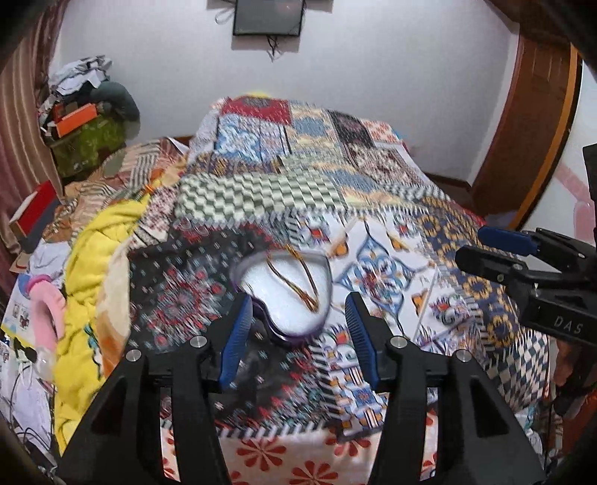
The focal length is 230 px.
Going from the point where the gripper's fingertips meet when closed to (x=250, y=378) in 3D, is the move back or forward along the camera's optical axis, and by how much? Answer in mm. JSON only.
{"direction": "forward", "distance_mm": 38}

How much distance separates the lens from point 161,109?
46.28 inches

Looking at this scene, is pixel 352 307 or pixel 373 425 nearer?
pixel 352 307

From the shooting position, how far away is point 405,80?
47.59 inches

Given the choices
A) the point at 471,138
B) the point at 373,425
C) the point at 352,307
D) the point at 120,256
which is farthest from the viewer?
the point at 471,138

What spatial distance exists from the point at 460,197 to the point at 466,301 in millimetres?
2103

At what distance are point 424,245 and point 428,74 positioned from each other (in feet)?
5.500

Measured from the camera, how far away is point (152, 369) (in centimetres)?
5.9

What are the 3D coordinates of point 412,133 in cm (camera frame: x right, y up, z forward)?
(90.8, 85.9, 154.3)

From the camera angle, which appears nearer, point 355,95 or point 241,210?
point 241,210

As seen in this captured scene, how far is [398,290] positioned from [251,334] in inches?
7.30

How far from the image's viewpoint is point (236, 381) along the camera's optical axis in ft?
0.539

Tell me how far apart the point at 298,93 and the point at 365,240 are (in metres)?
1.379

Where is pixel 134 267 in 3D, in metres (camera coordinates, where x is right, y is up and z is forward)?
(-0.217, -0.036, 0.244)

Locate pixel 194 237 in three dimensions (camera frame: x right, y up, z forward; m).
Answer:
(-0.131, 0.004, 0.266)

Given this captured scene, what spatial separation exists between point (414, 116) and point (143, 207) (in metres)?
1.827

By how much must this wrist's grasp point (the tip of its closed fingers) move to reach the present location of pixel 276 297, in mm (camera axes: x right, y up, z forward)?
(-22, -20, 84)

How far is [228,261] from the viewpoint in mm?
258

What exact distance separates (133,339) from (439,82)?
2076 mm

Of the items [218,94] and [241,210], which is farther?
[218,94]

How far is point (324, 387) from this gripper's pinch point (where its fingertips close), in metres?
0.105

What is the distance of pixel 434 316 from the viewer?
23.3 centimetres

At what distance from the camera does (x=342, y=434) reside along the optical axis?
0.137 metres

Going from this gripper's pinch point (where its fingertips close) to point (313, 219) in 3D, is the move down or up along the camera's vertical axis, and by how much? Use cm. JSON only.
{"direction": "up", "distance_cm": 6.2}

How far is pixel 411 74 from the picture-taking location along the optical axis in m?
1.173

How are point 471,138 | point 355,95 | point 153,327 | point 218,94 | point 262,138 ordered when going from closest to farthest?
point 153,327
point 262,138
point 218,94
point 355,95
point 471,138

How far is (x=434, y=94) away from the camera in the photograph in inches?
50.29
